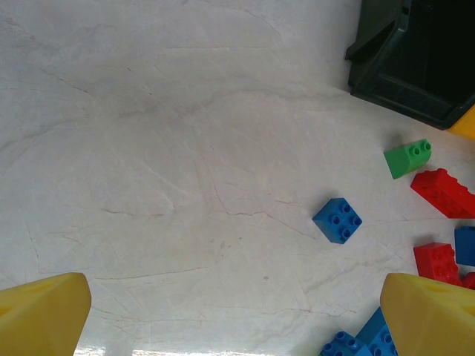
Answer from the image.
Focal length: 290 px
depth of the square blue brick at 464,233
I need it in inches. Around 13in.
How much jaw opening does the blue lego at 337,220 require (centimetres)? That'd be about 4cm.
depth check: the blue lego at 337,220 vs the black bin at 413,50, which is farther The more distant is the black bin.
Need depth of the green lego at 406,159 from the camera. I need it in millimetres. The camera is 291mm from the green lego at 406,159.
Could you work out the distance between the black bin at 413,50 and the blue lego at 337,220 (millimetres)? Roughly 238mm in a straight line.
